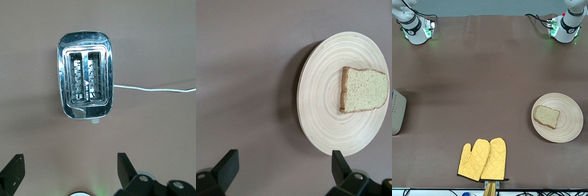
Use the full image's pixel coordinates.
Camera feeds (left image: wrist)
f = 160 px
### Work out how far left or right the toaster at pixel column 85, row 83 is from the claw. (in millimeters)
Taken left-right from the claw, the toaster at pixel column 85, row 83 is located 26 millimeters to the right.

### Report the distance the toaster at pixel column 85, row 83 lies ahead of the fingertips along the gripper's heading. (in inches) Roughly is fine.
The approach-axis offset between the TCP and the toaster at pixel column 85, row 83 is 12 inches.

